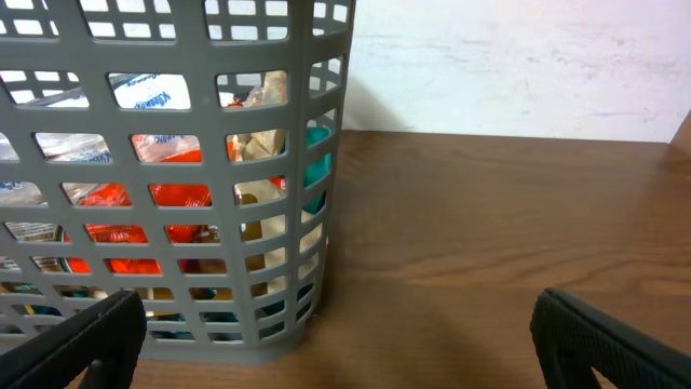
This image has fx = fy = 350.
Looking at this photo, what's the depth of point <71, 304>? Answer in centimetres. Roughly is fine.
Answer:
20 cm
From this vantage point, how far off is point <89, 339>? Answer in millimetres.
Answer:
72 mm
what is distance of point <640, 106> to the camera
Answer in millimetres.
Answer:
583 mm
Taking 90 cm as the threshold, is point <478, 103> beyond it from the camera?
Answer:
no
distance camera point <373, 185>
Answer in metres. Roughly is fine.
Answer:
0.47 m
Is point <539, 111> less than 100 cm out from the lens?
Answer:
yes
